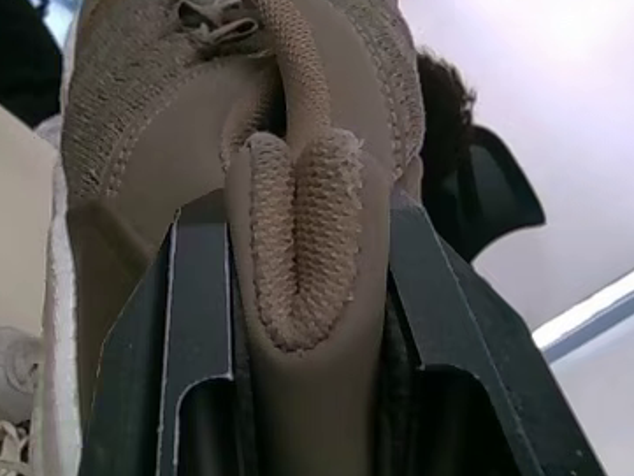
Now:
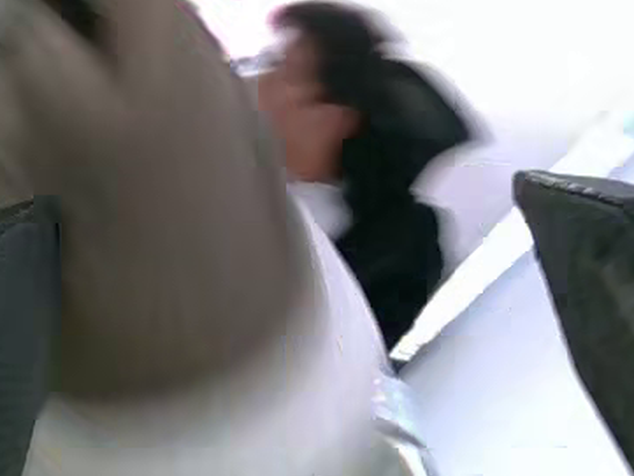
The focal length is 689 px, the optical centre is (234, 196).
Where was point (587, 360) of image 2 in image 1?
on the gripper
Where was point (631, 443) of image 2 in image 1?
on the gripper
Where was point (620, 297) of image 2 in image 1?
on the gripper
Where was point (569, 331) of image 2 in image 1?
on the gripper
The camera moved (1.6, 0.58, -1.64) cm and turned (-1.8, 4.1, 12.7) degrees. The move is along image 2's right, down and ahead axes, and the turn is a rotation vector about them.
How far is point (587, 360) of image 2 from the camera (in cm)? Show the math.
In image 1: it moves with the camera, so can't triangulate
Estimated depth ≈ 8.3 cm
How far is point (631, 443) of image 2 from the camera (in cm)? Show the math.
In image 1: it moves with the camera, so can't triangulate
Estimated depth ≈ 7.4 cm
